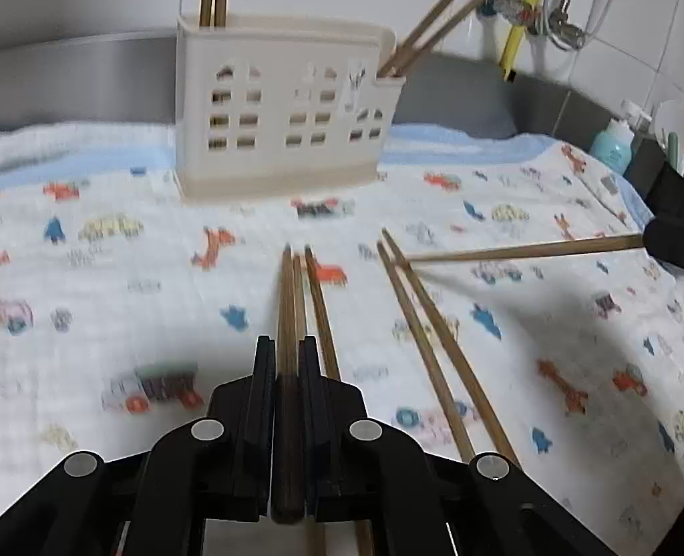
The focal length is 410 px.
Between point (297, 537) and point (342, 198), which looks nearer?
point (297, 537)

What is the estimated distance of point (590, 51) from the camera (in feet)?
1.820

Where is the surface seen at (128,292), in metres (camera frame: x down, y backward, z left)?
(0.011, -0.235, 0.134)

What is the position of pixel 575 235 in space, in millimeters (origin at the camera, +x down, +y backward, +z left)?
(-44, -428, -277)

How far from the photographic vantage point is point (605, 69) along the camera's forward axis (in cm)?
54.0

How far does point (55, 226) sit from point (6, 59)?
0.179 metres

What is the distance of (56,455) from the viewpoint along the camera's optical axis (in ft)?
0.498

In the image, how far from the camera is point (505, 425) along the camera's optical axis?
0.755 ft

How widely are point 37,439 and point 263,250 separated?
0.197 m

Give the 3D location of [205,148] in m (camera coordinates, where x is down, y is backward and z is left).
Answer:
(-0.096, -0.285, 0.101)

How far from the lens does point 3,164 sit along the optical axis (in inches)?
10.83

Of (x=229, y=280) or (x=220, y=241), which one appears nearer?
(x=229, y=280)

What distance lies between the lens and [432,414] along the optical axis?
0.227m

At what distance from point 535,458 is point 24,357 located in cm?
30.7

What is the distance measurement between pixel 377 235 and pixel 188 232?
0.492 ft

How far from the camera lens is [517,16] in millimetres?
399

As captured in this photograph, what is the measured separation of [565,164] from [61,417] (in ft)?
2.184

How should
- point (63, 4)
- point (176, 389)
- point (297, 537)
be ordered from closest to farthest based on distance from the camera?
point (297, 537) < point (176, 389) < point (63, 4)

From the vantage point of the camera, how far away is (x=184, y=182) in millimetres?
311

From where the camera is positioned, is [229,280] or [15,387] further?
[229,280]

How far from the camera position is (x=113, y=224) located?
0.273 meters

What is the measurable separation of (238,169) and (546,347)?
27.8 cm

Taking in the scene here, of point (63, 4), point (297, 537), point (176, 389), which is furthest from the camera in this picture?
point (63, 4)
